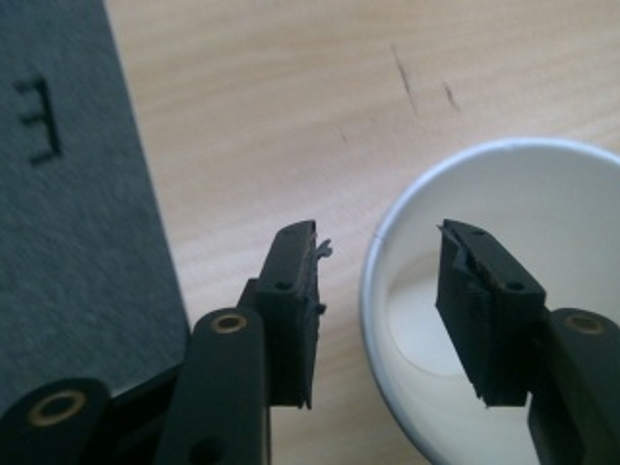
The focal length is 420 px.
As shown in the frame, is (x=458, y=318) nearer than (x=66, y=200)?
Yes

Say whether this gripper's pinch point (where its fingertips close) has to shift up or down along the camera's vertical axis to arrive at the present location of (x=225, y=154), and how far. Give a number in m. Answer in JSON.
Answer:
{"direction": "up", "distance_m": 0.045}

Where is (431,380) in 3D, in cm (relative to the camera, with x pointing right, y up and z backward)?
(5.7, -6.9, -19.3)

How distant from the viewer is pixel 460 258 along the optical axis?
0.304 feet

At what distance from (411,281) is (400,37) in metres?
0.14

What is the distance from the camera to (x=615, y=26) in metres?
0.23

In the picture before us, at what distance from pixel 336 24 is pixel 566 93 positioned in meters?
0.14

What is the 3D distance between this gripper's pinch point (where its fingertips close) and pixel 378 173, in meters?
0.12

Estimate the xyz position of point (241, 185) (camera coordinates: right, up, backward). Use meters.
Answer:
(-0.036, 0.025, -0.228)

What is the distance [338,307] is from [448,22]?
0.17 metres

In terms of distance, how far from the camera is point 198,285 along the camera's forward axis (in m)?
0.22

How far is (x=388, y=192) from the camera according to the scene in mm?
220

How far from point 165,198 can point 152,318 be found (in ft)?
2.23

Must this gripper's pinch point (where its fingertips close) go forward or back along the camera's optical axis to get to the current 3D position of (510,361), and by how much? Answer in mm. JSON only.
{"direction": "back", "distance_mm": 37}

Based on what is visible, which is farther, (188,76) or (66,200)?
(66,200)

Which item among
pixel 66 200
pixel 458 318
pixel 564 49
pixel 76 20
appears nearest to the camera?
pixel 458 318

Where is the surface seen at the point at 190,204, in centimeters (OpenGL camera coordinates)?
(-6.3, 1.5, -22.8)

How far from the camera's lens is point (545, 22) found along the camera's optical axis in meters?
0.23

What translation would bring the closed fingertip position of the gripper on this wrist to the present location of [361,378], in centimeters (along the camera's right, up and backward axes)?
(0.9, -6.9, -9.3)

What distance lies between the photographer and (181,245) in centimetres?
22.4

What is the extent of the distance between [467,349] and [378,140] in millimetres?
159

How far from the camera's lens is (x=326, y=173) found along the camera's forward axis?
225 millimetres

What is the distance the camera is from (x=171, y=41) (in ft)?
0.82

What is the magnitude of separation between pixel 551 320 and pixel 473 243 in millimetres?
26

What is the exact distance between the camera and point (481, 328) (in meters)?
0.08

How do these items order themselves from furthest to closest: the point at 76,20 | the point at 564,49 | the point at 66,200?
the point at 76,20 > the point at 66,200 > the point at 564,49

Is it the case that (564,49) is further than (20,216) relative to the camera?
No
